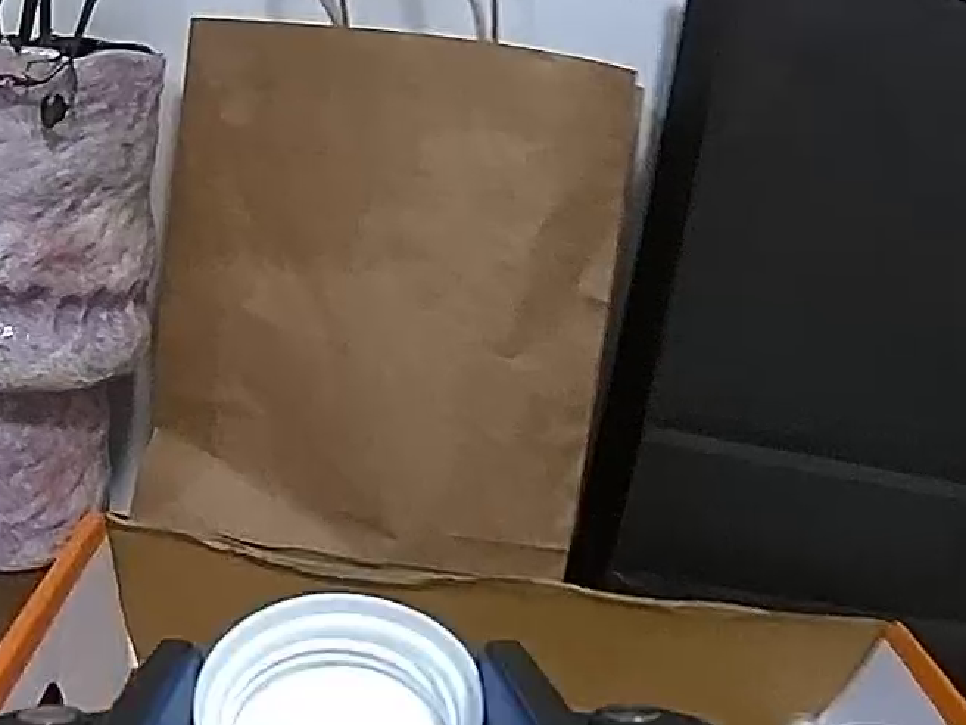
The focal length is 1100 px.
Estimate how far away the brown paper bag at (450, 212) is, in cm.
50.1
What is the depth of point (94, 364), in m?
0.468
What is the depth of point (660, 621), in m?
0.411
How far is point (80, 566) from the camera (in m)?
0.375
